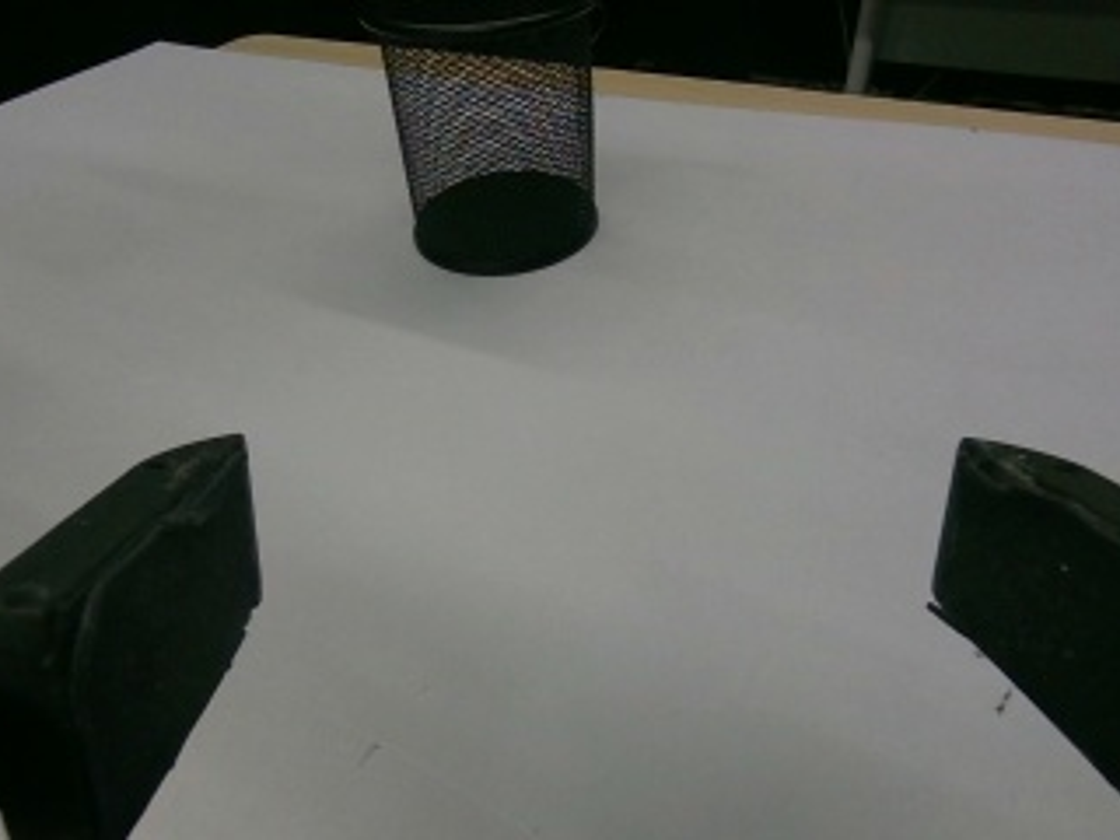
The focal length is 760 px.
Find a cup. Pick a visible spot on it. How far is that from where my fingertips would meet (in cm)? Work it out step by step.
Where the fingertips would meet: at (586, 462), depth ≈ 11.2 cm
Cup: at (495, 141), depth ≈ 27.9 cm
Ahead = object depth - fingertip depth = 27.9 - 11.2 = 16.7 cm
Right of the fingertips ≈ -2.0 cm
Down from the fingertips ≈ -10.8 cm
Distance = √(ahead² + right² + down²) = √(16.7² + (-2.0)² + (-10.8)²) = 20.0 cm
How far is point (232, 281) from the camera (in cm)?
33.1
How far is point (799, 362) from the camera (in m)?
0.26
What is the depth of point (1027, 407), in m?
0.23
